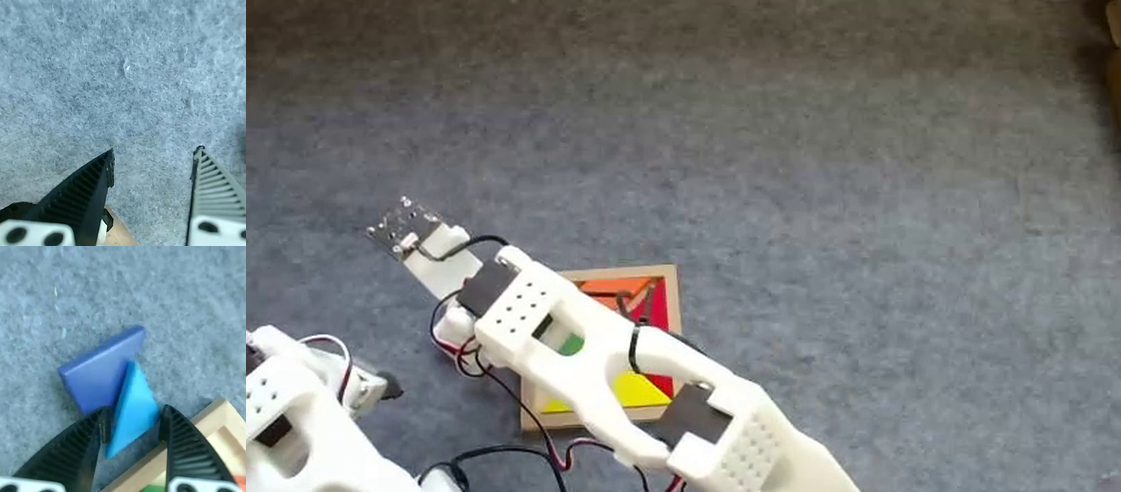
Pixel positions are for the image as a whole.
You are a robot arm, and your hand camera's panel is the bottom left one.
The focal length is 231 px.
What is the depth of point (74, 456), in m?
0.087
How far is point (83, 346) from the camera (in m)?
0.121
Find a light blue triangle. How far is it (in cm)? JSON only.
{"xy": [131, 405], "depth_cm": 11.2}
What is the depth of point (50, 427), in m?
0.127
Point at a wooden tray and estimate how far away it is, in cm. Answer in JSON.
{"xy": [221, 409], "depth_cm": 11.5}
